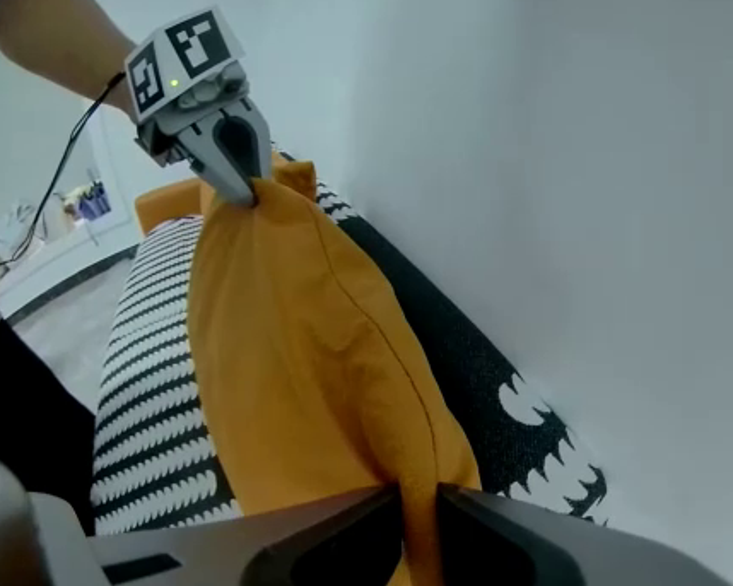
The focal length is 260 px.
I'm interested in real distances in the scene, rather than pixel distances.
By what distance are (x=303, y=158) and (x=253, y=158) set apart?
51.7cm

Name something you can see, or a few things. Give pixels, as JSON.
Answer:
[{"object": "cushion", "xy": [301, 375]}]

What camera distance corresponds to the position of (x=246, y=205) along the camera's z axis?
0.891ft

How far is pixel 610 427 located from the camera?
12.8 centimetres

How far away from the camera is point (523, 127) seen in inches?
6.71

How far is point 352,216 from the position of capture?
0.452 meters

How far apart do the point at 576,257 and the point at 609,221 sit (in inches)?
1.39

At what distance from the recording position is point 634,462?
10.5cm

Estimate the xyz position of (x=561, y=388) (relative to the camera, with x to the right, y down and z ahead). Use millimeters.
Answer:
(166, 77, 171)

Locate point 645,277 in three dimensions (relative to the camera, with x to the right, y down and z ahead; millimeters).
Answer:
(171, -21, 108)

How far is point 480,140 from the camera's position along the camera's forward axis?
0.697 ft

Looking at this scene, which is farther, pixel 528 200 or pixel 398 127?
pixel 398 127

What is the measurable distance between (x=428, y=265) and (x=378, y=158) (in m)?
0.189

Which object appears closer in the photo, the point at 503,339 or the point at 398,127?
the point at 503,339

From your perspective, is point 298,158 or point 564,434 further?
point 298,158

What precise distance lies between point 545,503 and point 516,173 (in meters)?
0.267

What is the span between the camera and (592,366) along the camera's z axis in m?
0.147

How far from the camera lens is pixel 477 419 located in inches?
7.17
